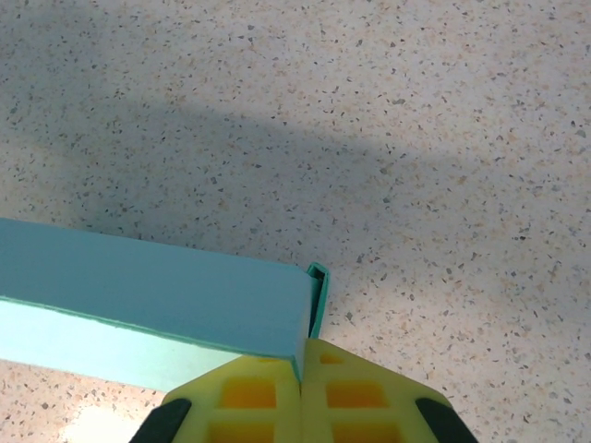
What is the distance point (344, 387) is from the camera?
7.1 centimetres

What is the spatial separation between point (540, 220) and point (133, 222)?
0.765 feet

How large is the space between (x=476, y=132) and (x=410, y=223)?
6.6 cm

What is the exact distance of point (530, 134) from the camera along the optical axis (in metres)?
0.203

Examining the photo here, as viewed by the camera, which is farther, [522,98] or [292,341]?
[522,98]

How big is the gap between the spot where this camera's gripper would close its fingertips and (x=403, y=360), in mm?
116

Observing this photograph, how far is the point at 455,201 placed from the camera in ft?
0.659

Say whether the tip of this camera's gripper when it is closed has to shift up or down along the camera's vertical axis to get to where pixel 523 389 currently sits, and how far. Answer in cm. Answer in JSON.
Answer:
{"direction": "down", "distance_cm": 4.8}

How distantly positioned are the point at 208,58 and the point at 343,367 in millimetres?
222

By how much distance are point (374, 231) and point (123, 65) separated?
198mm

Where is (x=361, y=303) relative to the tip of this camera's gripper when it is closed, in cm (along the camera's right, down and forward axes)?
(3.4, 0.8, 10.4)

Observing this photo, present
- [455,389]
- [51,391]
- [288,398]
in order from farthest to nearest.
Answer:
[51,391] → [455,389] → [288,398]

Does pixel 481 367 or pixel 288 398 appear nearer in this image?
pixel 288 398

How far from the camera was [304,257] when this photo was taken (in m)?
0.205

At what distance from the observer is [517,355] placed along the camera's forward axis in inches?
7.21

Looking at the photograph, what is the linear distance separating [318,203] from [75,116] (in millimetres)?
173

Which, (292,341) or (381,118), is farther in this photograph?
(381,118)

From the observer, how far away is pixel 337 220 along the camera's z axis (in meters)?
0.206

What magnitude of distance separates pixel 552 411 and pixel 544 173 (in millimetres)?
123

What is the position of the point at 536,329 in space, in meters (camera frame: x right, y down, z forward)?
(0.123, 0.054, 0.185)

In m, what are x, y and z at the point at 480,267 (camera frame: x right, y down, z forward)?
(0.099, 0.023, 0.193)

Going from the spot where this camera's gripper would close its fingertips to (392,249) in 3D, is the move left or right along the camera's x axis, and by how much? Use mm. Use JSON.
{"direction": "right", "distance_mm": 52}

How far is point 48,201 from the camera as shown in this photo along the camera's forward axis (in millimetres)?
229

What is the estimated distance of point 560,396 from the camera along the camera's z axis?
17.8 cm

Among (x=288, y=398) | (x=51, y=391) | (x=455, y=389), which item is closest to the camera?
(x=288, y=398)

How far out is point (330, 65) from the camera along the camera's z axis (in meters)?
0.224

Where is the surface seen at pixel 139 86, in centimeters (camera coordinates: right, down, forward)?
(-10.3, -9.2, 23.7)
